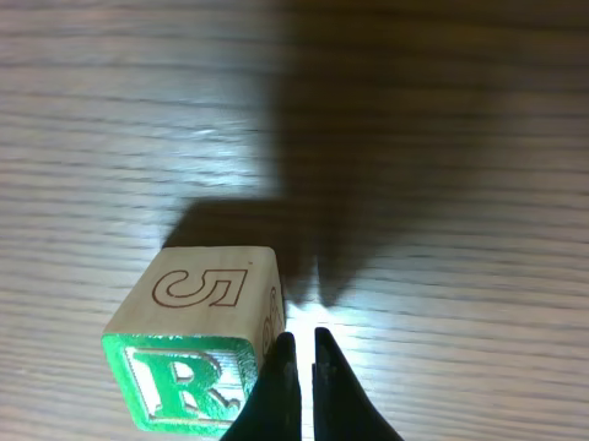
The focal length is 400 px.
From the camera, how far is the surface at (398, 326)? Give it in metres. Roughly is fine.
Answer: approximately 0.11 metres
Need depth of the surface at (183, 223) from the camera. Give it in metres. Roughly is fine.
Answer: approximately 0.10 metres
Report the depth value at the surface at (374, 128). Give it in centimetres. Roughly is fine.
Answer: approximately 8 centimetres
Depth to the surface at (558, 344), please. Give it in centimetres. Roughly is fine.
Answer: approximately 10 centimetres
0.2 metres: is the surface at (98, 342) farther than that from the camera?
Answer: no
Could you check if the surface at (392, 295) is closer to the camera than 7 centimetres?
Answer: no
